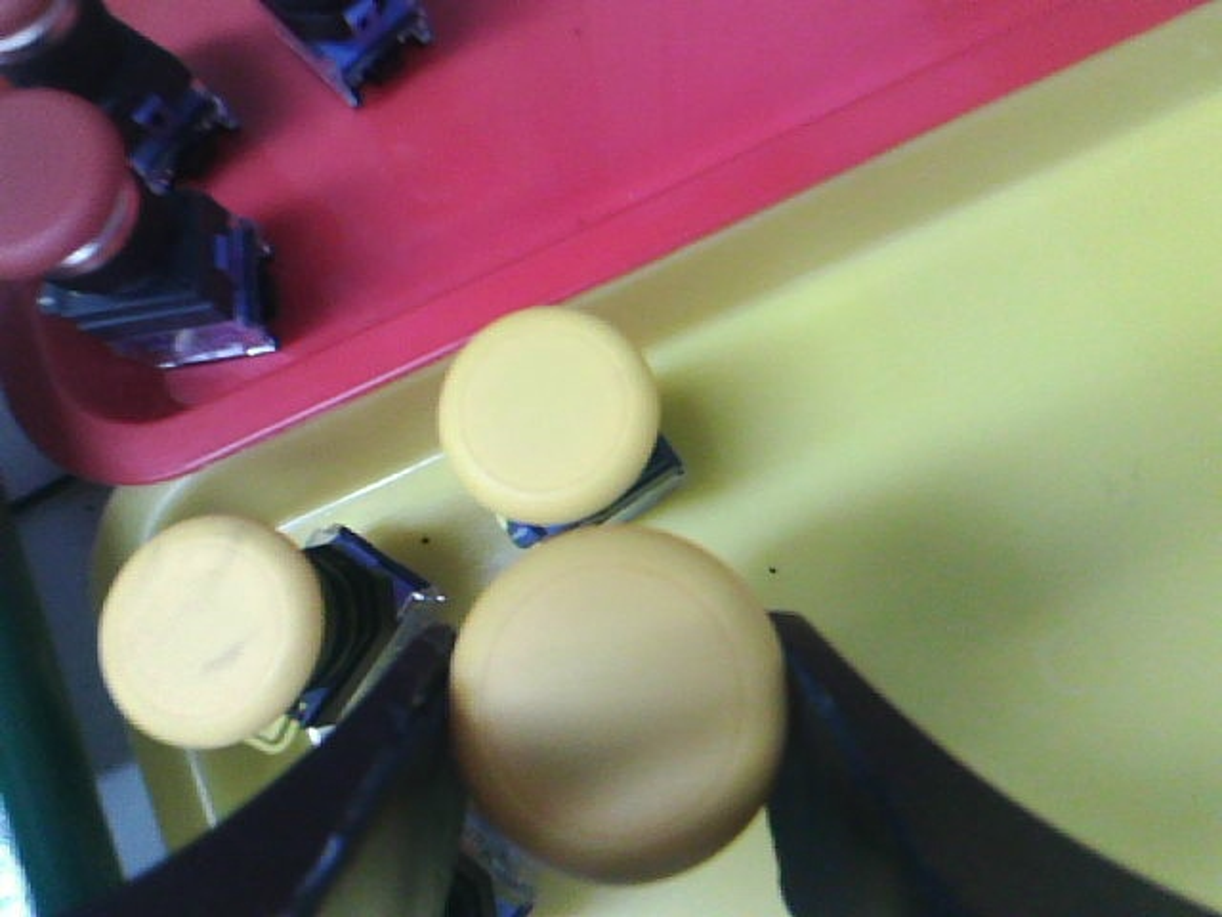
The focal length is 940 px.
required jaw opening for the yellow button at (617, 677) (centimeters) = 3.4
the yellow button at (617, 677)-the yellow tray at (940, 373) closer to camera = yellow button
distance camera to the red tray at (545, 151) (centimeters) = 25.3
